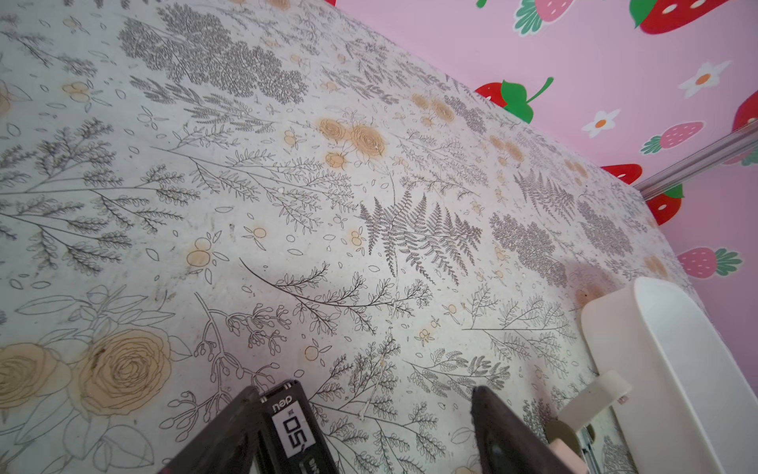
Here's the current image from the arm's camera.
In the left-right direction, how far is the white label @ [293, 430] from the fingers?

Left: 1.4 in

How far is the white label @ [293, 430] in front of your fingers, counting only the direction they point?

0.6 in

